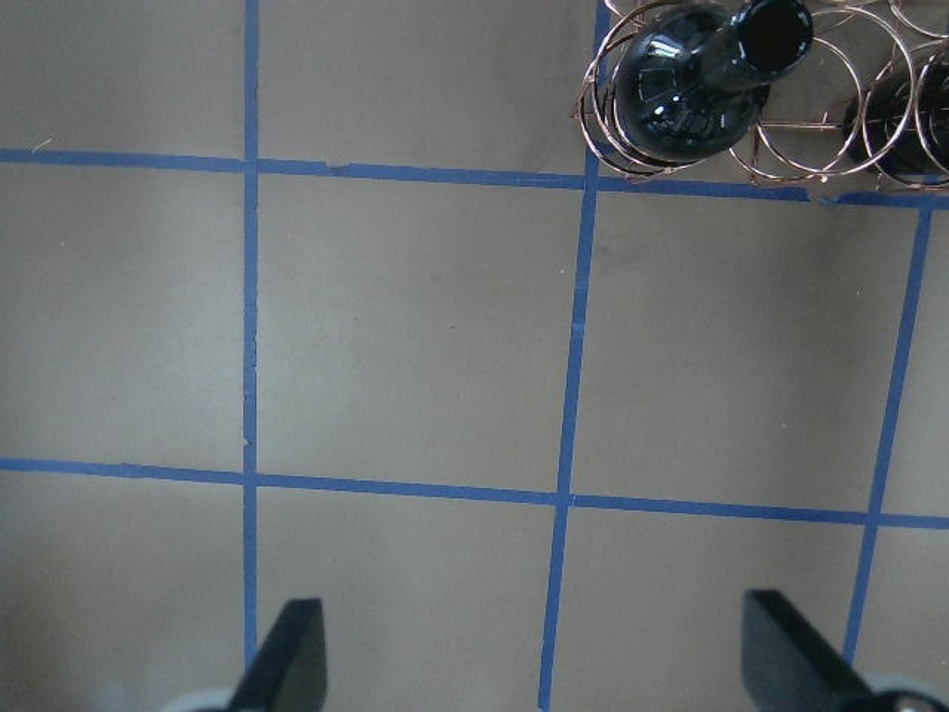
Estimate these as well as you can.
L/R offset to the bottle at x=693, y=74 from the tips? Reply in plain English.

3.1 in right to line up with the bottle at x=693, y=74.

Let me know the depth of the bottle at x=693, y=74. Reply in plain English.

About 11.3 in.

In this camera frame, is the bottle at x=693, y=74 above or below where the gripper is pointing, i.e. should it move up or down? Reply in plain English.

Move up in the image.

